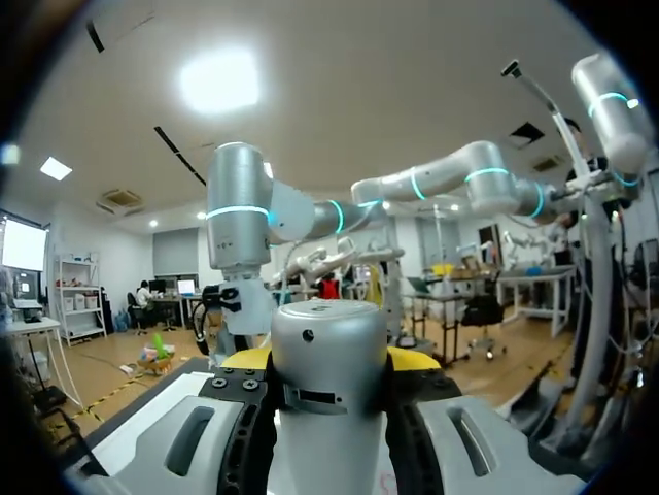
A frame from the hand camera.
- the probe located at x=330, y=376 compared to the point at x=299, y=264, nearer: probe located at x=330, y=376
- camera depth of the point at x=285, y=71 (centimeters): 131.3
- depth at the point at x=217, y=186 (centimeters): 27.0
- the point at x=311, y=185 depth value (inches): 147.5
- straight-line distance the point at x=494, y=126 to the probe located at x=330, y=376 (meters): 3.260
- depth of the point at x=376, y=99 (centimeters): 175.6
